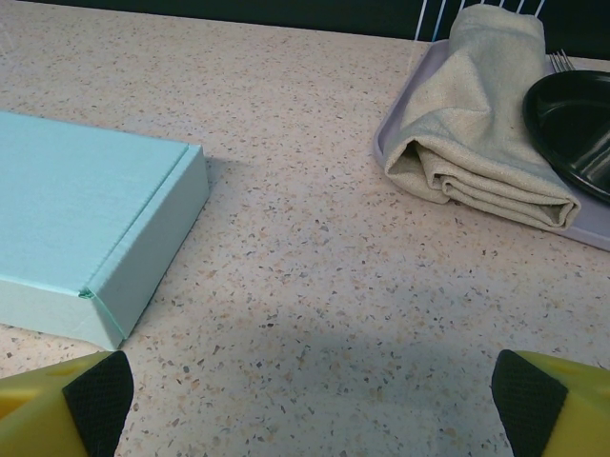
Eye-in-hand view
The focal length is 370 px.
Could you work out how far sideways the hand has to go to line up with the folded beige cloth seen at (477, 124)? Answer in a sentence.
The arm's lateral step to align the jaws with the folded beige cloth seen at (477, 124) is 10.4 centimetres to the right.
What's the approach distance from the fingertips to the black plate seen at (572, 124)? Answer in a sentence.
Only counting the approach direction, the black plate seen at (572, 124) is forward of the fingertip plane by 20.6 centimetres.
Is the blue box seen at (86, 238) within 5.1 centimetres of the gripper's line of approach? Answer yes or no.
no
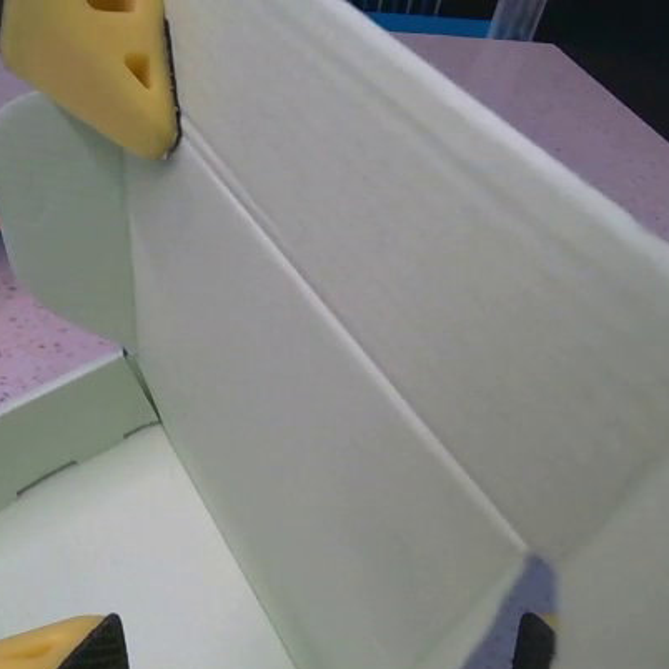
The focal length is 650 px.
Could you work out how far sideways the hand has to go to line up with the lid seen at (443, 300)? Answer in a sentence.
The arm's lateral step to align the jaws with the lid seen at (443, 300) is 1.4 centimetres to the right.
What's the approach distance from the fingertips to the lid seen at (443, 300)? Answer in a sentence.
Only counting the approach direction, the lid seen at (443, 300) is forward of the fingertip plane by 0.8 centimetres.
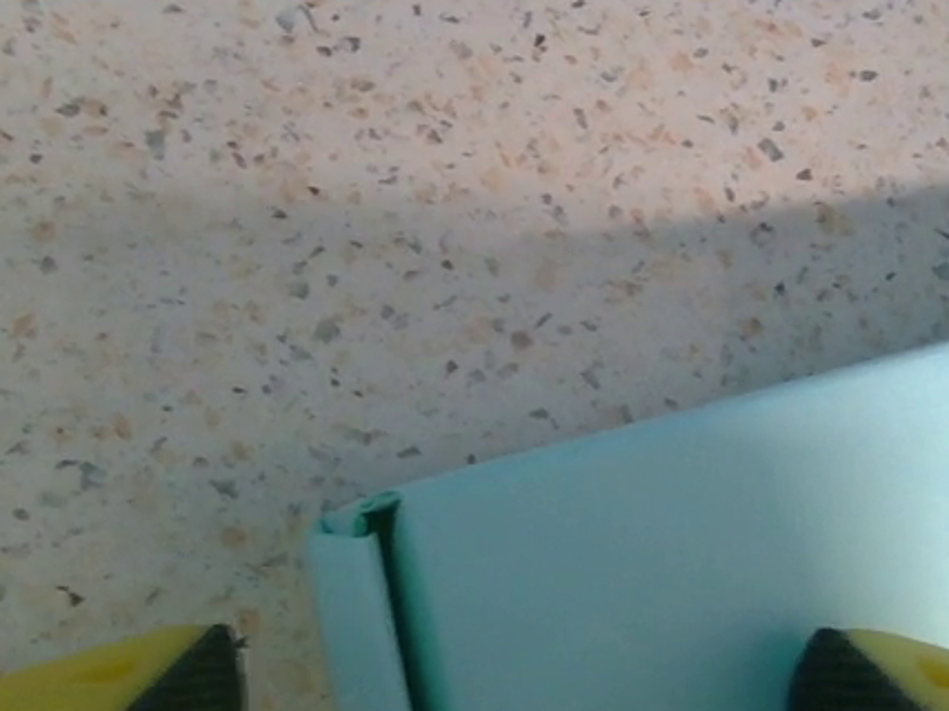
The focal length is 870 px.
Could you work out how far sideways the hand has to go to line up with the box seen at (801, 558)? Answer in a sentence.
The arm's lateral step to align the jaws with the box seen at (801, 558) is 3.0 centimetres to the right.
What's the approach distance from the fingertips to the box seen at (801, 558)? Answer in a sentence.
Only counting the approach direction, the box seen at (801, 558) is forward of the fingertip plane by 0.7 centimetres.
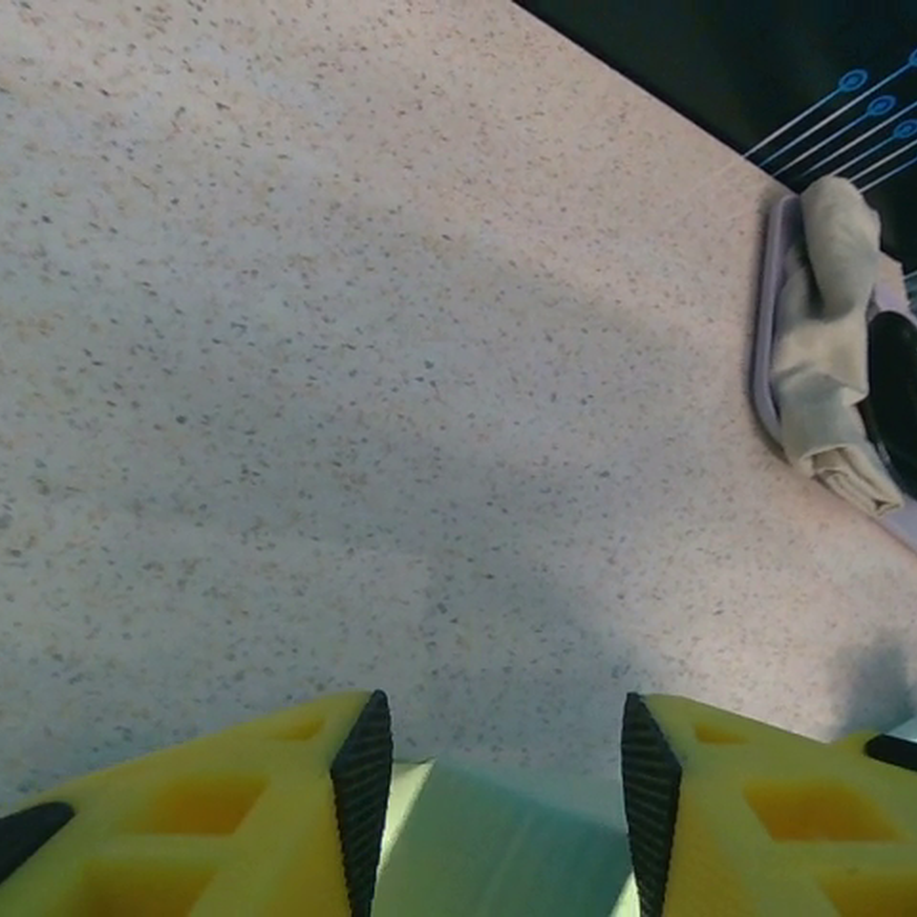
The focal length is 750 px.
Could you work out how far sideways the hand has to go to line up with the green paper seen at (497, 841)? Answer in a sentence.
The arm's lateral step to align the jaws with the green paper seen at (497, 841) is 0.1 centimetres to the left.
